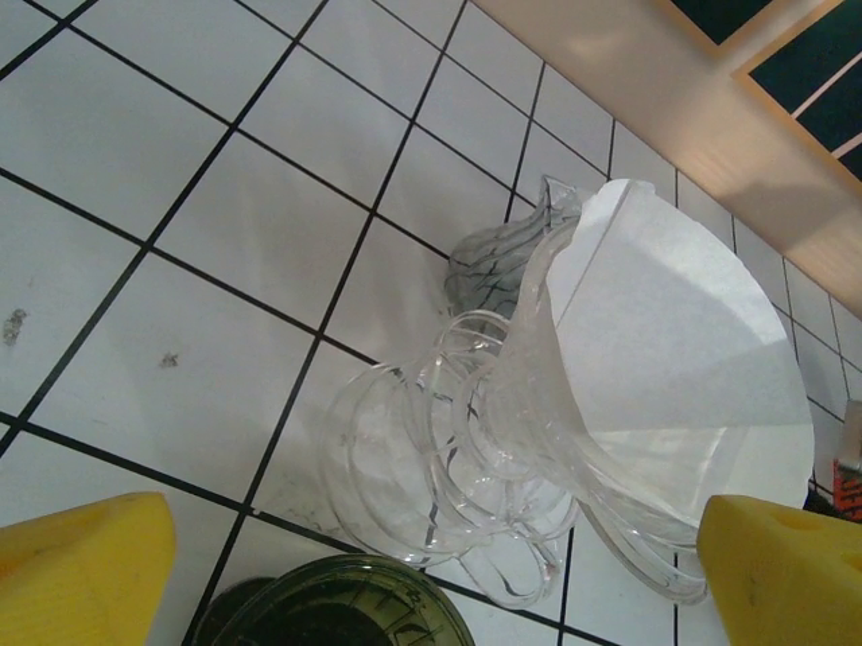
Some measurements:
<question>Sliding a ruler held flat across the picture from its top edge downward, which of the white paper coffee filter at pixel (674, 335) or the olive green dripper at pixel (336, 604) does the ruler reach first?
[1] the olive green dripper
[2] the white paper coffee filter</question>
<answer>[2]</answer>
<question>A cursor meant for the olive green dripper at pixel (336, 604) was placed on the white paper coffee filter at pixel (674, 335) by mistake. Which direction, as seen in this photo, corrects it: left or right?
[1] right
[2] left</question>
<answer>[2]</answer>
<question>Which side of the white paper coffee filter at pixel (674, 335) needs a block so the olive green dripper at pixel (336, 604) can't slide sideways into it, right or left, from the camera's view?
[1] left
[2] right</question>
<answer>[1]</answer>
